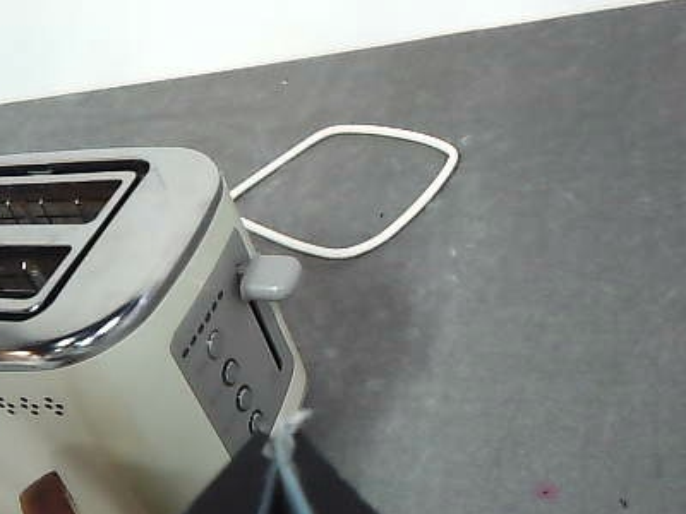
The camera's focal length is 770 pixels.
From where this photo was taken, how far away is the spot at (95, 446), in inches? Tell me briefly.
From the lens, the spot at (95, 446) is about 13.6 inches away.
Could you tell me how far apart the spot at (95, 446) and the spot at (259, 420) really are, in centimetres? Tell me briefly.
From the spot at (95, 446) to the spot at (259, 420) it is 9.2 centimetres.
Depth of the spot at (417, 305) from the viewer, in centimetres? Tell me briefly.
From where the picture was taken, the spot at (417, 305) is about 53.2 centimetres away.
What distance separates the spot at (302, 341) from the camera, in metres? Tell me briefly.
Seen from the camera, the spot at (302, 341) lies at a depth of 0.533 metres.
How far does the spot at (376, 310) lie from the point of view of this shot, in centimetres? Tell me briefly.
The z-distance from the camera to the spot at (376, 310) is 53.9 centimetres.
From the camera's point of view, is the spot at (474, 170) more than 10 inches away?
yes
